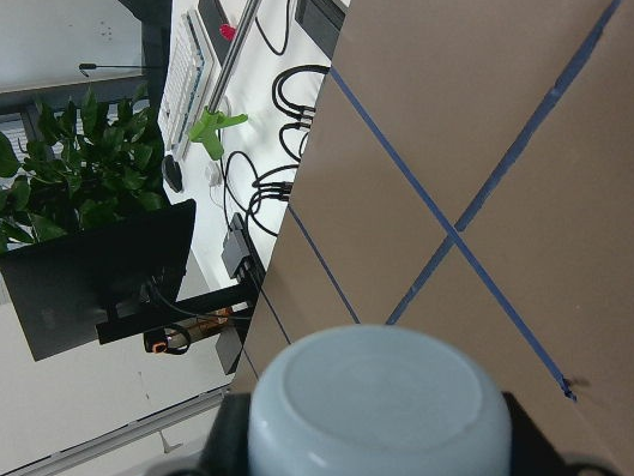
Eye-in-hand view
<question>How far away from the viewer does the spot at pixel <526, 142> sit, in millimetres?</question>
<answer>About 411 millimetres.</answer>
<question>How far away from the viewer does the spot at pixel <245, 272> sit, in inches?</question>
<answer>Somewhere near 46.9 inches.</answer>
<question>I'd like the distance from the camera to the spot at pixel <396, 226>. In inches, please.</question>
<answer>Somewhere near 22.9 inches.</answer>
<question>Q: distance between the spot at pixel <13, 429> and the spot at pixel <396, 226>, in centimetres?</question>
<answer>216.0 centimetres or so.</answer>
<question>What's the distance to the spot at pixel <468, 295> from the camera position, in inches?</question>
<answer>Approximately 20.2 inches.</answer>
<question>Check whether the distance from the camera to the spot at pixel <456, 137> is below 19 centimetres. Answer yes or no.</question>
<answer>no</answer>
